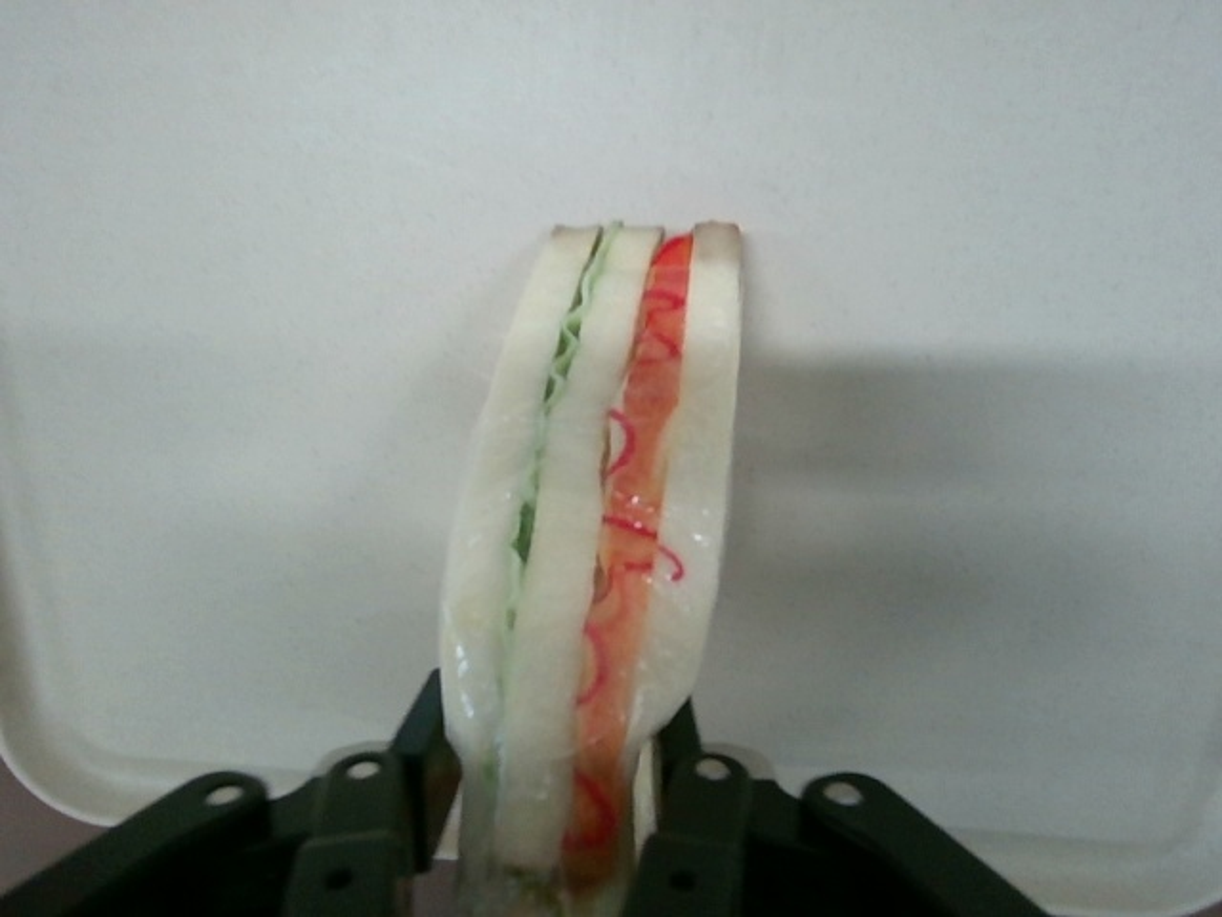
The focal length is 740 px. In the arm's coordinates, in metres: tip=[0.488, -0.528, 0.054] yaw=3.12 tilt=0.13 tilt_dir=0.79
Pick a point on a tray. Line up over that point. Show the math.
Tray: pixel (277, 211)
Spot straight below the gripper: (561, 705)
Offset right in the image: about -0.077 m
Offset up in the image: about 0.108 m
Image right, in the arm's axes = (cos(yaw), sin(yaw)) = (cos(3.12), sin(3.12)) = (-1.000, 0.022)
Image up, in the arm's axes = (-sin(yaw), cos(yaw)) = (-0.022, -1.000)
Move = offset right * image right + offset up * image up = -0.077 * (-1.000, 0.022) + 0.108 * (-0.022, -1.000) = (0.075, -0.110) m
Goal = tip + move = (0.488, -0.528) + (0.075, -0.110) = (0.563, -0.638) m
Length of the move = sqrt(0.075^2 + (-0.110)^2) = 0.133 m
Lined up before moving (within 0.02 m)? 0.133 >= 0.02, so no
